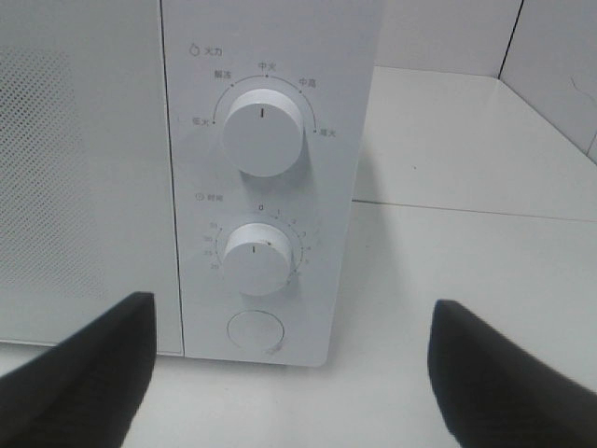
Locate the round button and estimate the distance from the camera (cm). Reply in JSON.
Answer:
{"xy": [256, 330], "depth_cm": 29.1}

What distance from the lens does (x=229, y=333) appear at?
0.293 m

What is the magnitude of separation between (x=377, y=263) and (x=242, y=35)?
283mm

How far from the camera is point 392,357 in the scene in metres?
0.340

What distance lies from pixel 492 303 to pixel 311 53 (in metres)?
0.293

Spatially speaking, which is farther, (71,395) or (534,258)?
(534,258)

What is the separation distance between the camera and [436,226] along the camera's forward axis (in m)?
0.501

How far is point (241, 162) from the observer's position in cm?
21.6

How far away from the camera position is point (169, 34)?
0.205 meters

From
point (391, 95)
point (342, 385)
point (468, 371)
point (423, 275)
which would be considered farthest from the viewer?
point (391, 95)

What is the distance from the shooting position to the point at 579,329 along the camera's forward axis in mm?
382

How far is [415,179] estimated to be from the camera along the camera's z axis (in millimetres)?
594

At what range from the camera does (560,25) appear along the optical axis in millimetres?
803

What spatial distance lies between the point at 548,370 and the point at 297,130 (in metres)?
0.143

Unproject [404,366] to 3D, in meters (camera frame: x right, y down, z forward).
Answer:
(0.075, 0.114, 0.334)

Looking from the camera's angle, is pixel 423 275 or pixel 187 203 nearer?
pixel 187 203

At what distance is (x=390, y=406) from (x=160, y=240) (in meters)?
0.181

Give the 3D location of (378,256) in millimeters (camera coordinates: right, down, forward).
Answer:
(76, 48, 447)
